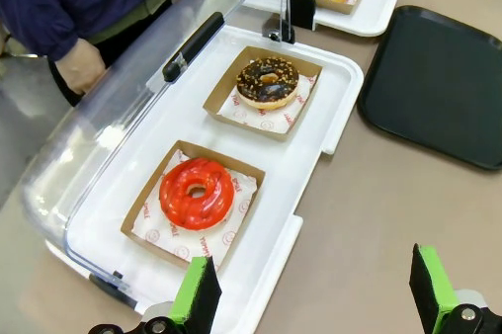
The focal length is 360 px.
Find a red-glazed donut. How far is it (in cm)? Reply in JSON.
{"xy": [191, 212], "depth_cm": 39.9}
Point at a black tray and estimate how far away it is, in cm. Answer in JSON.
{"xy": [437, 91], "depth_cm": 55.6}
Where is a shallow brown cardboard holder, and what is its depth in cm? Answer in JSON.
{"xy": [191, 150], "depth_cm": 46.0}
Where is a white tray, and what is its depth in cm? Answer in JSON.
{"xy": [252, 267], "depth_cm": 39.6}
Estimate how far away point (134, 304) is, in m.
0.349
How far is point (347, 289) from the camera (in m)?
0.389
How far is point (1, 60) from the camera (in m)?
1.911
